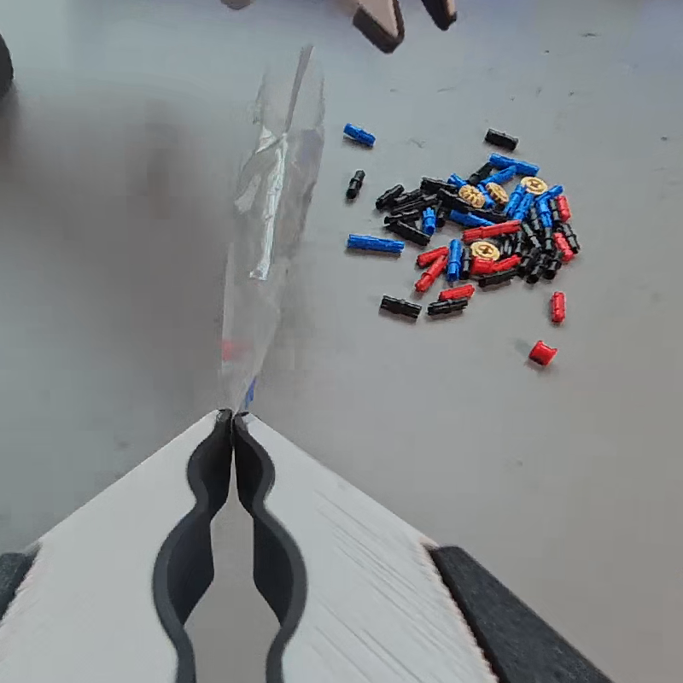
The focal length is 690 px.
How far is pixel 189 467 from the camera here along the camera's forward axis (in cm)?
11.0

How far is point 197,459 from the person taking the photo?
0.377 ft

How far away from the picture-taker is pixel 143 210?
0.31 meters

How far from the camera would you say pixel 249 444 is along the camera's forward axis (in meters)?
0.12

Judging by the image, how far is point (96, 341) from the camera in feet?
0.83

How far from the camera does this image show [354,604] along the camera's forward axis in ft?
0.27

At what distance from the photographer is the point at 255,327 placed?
0.14m
